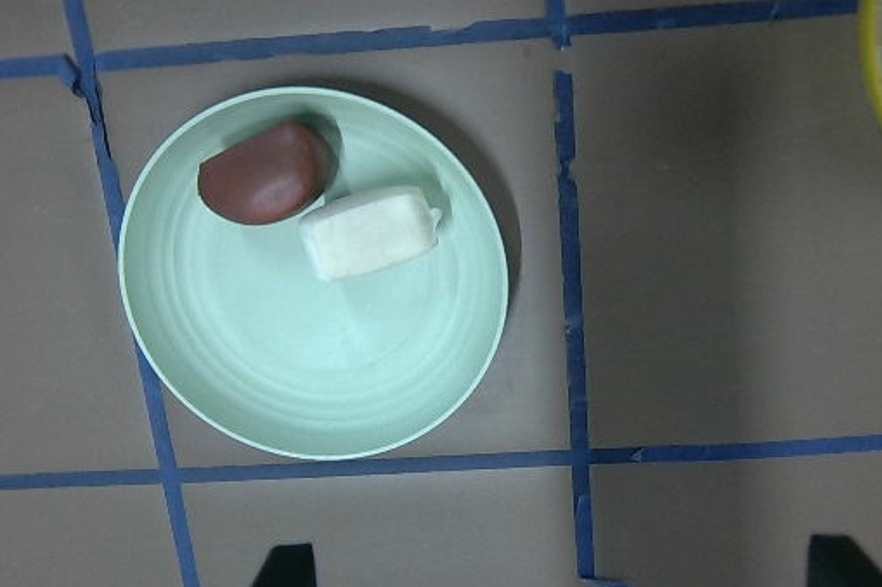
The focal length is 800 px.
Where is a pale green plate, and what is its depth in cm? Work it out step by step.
Position in the image: (309, 367)
Edge pixels: (173, 134), (451, 412)
Size in pixels = sqrt((451 - 173)^2 + (412 - 134)^2) = 393 px
Physical size ≈ 19.9 cm
Depth = focal length * physical size / size in pixels = 800 * 19.9 / 393 = 40.5 cm
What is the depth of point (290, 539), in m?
0.484
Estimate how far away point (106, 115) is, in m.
0.416
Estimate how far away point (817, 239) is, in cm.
42.2
